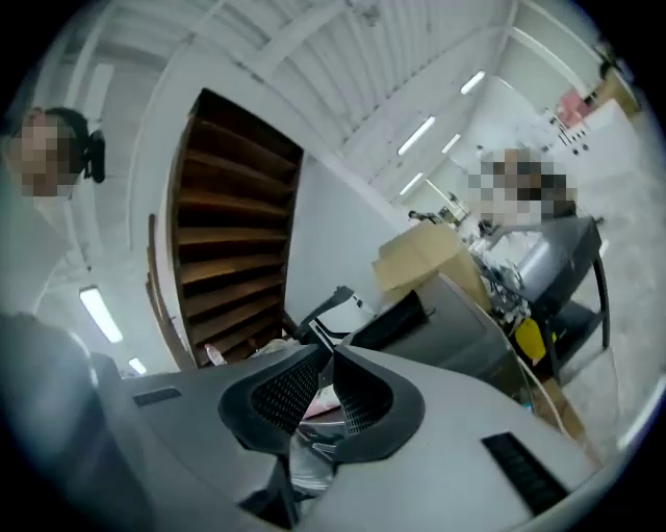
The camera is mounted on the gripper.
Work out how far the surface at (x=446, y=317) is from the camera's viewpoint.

310 mm

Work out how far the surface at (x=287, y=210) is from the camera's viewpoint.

1737 mm

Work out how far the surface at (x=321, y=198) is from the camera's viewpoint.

1677 mm

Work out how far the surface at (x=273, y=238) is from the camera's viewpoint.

1558 mm

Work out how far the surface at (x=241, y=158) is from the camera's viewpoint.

1061 mm

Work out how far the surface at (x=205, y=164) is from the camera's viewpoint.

774 mm

